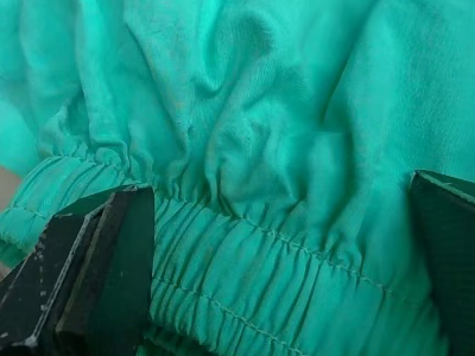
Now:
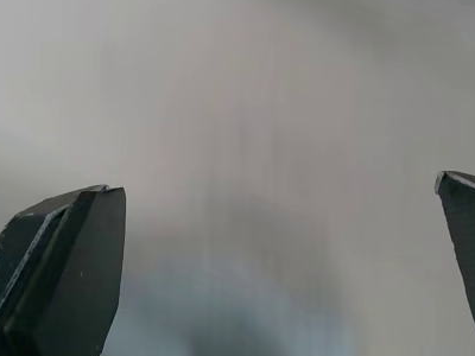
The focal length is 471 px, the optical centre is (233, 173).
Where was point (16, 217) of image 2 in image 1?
on the gripper
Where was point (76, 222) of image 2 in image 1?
on the gripper
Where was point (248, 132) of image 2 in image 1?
out of view
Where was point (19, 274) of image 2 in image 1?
on the gripper
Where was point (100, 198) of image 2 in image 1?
on the gripper
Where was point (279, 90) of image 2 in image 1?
out of view
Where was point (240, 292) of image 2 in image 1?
out of view
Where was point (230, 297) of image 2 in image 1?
out of view
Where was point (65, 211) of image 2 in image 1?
on the gripper
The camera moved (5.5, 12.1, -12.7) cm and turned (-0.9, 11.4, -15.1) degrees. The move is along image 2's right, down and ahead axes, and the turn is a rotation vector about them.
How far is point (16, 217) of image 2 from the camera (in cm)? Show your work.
Match in image 1: it moves with the camera, so can't triangulate
Depth by eye: about 7.5 cm
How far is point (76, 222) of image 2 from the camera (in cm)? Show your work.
Match in image 1: it moves with the camera, so can't triangulate
Depth by eye: about 7.4 cm
